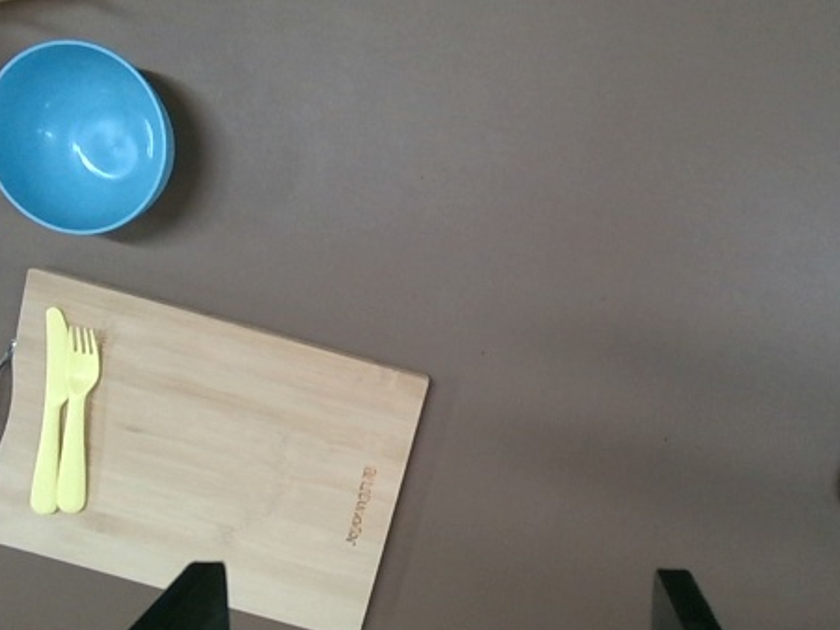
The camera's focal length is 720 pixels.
The cutting board located at (250, 450) measures 324 mm across.
As the crow flies, the pale yellow utensil located at (84, 351) to the cutting board located at (250, 450) is 152 mm.
